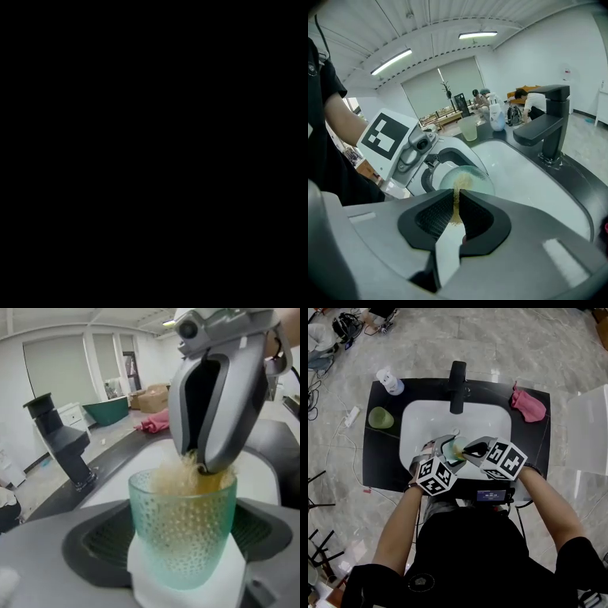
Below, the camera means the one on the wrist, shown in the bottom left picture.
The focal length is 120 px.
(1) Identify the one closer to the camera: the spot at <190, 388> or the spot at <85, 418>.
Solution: spot at <190, 388>
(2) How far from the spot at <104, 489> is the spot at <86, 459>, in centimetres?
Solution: 196.3
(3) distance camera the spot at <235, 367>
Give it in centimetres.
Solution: 5.4
